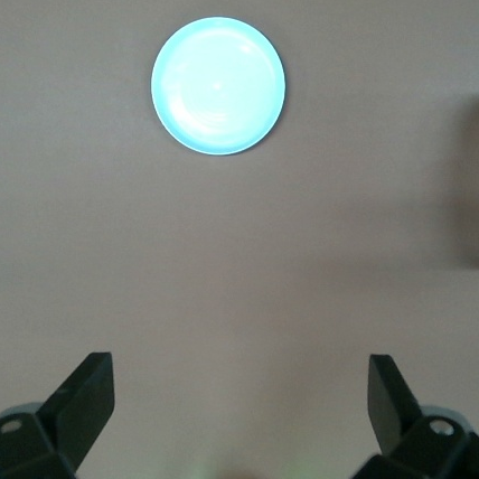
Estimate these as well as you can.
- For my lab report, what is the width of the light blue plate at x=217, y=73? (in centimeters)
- 18.5 centimeters
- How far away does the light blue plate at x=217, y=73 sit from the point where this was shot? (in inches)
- 23.9 inches
